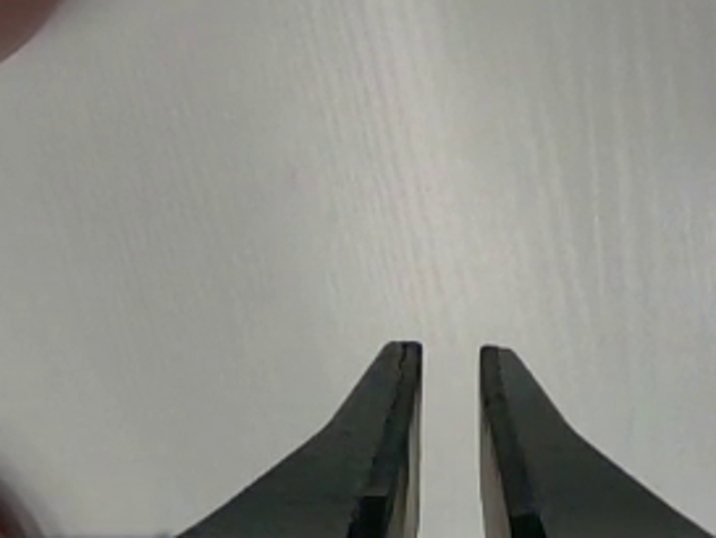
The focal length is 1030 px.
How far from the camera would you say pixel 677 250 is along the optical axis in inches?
9.81

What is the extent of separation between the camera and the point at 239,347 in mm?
307

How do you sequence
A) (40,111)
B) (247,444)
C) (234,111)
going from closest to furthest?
(234,111) → (40,111) → (247,444)

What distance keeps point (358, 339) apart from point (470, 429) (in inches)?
1.61

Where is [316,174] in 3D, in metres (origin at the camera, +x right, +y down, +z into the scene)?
(-0.011, -0.025, 0.274)

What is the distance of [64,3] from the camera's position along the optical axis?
0.915ft

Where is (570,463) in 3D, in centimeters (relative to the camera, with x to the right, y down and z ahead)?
(2.0, 1.9, 9.8)

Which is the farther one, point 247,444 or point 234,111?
point 247,444

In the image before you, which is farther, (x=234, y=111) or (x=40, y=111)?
(x=40, y=111)

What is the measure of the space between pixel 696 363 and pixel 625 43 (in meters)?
0.09

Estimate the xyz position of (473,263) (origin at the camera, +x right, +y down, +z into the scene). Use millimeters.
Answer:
(31, -2, 270)

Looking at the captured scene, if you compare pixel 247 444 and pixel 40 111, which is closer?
pixel 40 111

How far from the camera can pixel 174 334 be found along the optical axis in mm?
313

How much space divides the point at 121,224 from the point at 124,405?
6.3cm

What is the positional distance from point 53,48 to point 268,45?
0.06 meters

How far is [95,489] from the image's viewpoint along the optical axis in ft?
1.15

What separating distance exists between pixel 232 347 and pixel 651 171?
5.26 inches

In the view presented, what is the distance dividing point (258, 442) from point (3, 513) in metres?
0.11

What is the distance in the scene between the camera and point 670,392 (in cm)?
26.6

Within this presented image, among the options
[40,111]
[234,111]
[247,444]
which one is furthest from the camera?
[247,444]

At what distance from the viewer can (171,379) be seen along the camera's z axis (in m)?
0.32

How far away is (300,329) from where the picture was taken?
297mm

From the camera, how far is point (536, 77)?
24.3 centimetres
